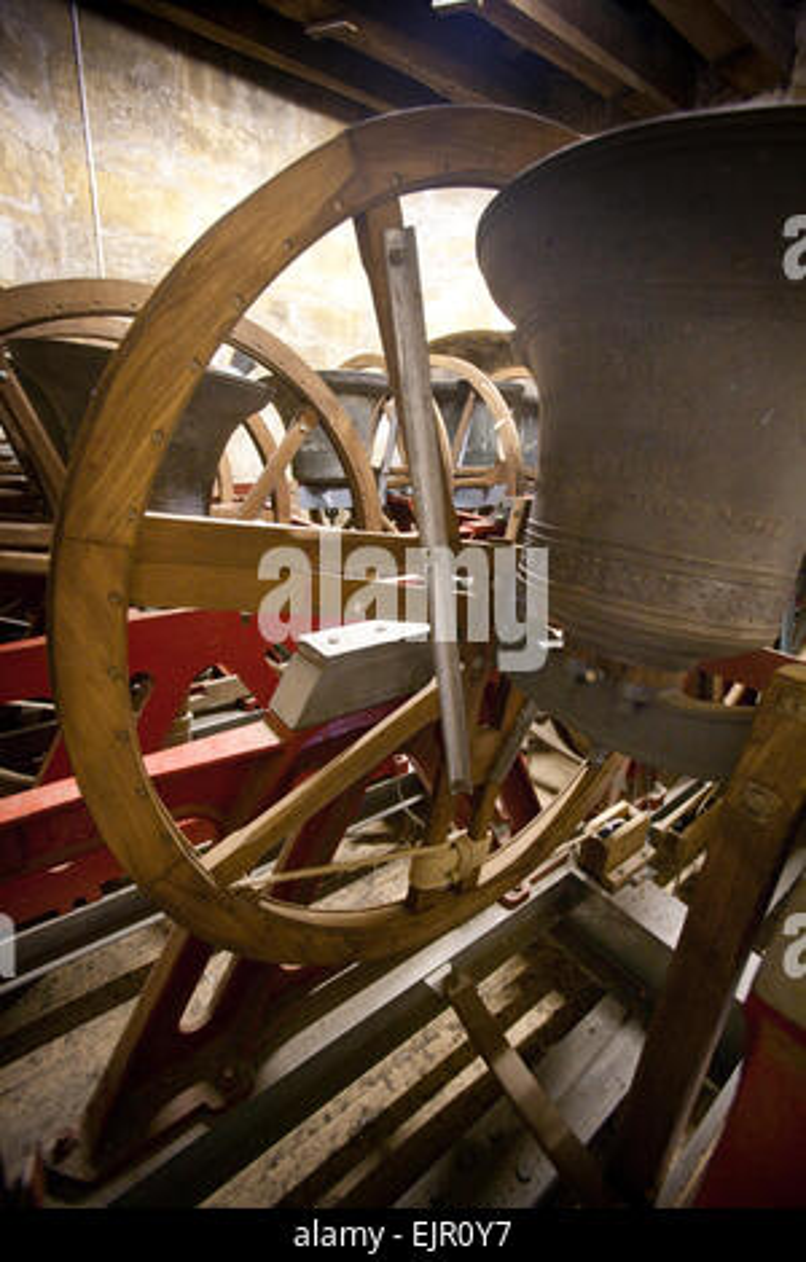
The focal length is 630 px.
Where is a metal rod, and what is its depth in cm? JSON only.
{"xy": [428, 492], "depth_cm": 119.2}
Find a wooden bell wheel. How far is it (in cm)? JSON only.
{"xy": [229, 567], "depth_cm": 112.3}
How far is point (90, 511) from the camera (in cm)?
97.4
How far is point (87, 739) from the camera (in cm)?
103.6
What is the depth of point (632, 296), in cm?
96.9
